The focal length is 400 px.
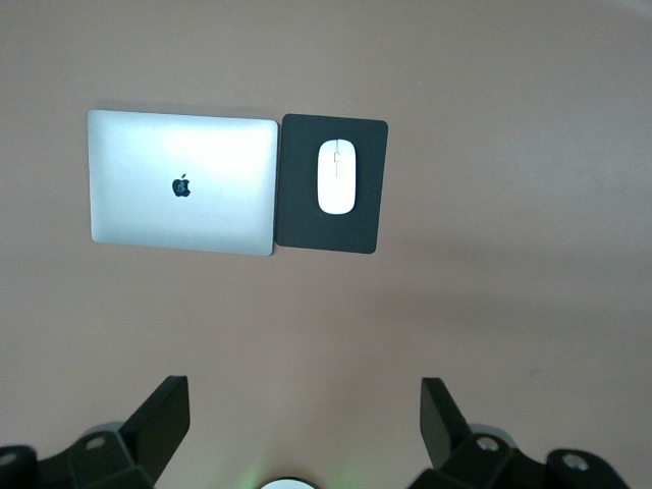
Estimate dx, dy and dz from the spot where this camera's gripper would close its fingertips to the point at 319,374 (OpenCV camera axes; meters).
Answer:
(-0.007, 0.153, 0.513)

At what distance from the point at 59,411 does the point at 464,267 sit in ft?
2.486

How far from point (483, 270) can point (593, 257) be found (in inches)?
6.90

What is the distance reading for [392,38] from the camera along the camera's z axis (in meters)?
0.584

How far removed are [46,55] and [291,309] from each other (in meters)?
0.553

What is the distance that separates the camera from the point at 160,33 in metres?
0.596

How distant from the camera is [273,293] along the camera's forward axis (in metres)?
0.657

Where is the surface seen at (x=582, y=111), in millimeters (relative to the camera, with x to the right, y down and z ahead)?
(382, -207, 591)

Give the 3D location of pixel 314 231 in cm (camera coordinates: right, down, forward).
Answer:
(-2.4, -2.8, 63.6)

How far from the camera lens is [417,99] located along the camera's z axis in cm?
59.7

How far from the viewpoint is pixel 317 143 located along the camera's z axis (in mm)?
613

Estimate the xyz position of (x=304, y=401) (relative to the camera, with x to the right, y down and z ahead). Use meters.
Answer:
(-0.044, 0.267, 0.687)

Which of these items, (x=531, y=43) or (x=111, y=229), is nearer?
(x=531, y=43)

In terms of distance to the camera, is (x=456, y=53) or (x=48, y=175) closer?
(x=456, y=53)

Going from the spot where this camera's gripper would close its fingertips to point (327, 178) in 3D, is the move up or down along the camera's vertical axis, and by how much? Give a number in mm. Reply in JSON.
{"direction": "up", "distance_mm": 170}

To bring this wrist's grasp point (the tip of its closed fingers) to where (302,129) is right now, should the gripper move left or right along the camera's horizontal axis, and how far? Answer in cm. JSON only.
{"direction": "left", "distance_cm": 3.2}

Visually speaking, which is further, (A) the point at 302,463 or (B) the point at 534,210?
(A) the point at 302,463

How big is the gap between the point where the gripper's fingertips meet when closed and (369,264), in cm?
48.5

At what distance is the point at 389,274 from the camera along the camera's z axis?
644mm

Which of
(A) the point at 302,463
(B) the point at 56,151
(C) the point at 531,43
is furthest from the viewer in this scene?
(A) the point at 302,463

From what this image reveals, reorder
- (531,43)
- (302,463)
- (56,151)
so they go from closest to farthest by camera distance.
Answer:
(531,43)
(56,151)
(302,463)

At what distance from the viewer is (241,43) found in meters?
0.594

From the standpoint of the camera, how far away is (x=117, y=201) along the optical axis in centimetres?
63.9

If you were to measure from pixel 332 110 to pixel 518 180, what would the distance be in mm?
308

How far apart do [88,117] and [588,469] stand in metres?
0.734

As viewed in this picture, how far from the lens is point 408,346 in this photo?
663 mm

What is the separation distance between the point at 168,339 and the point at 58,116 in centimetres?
40.2
